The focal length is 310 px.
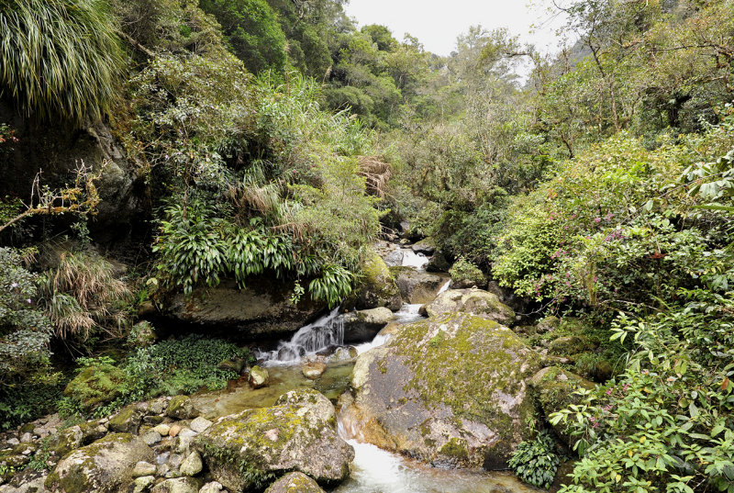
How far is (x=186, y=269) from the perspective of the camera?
5801 millimetres

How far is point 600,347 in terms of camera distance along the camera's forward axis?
16.0 feet

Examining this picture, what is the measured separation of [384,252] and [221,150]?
26.7ft

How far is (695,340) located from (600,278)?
2178 millimetres

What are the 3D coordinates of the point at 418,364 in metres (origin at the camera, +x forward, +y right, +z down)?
(5.09, 0.84, 1.90)

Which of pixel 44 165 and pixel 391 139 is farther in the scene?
pixel 391 139

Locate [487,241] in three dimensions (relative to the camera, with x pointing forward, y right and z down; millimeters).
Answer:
(10039, 3855, -147)

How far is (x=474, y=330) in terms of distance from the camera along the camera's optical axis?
516cm

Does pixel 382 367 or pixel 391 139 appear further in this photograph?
pixel 391 139

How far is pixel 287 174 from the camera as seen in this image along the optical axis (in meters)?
7.82

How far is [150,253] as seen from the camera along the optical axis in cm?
696

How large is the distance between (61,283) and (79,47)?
12.8 ft

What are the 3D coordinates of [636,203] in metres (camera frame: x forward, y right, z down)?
(4.21, 3.61, -0.58)

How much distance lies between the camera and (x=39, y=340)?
420cm

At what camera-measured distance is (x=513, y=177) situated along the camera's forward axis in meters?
11.1

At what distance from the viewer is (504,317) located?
7410 mm

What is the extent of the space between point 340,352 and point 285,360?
4.13ft

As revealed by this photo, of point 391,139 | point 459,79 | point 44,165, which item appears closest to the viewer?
point 44,165

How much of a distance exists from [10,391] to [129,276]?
2.44m

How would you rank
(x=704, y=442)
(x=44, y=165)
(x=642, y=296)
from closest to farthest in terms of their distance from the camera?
(x=704, y=442) → (x=642, y=296) → (x=44, y=165)

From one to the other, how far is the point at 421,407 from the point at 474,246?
726cm

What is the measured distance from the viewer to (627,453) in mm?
2182

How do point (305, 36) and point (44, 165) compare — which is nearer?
point (44, 165)
